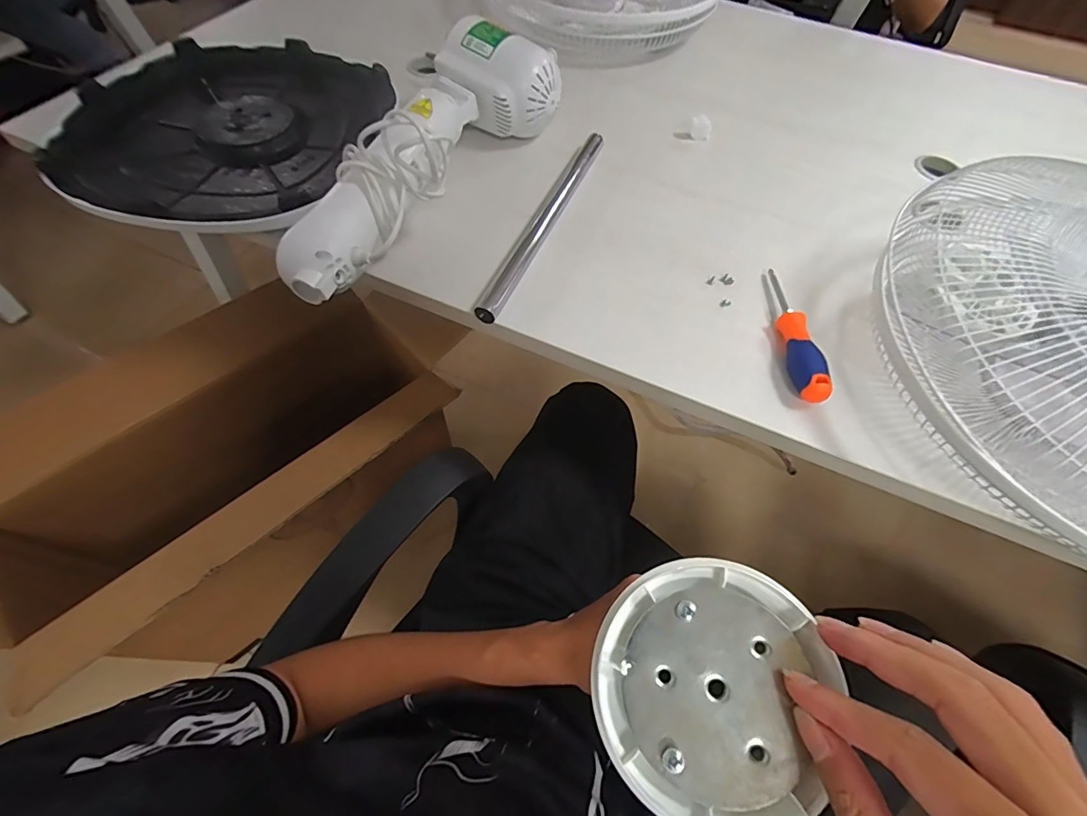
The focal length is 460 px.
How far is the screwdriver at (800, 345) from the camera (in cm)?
49.3
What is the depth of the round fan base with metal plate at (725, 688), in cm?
20.3
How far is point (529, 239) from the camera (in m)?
0.56
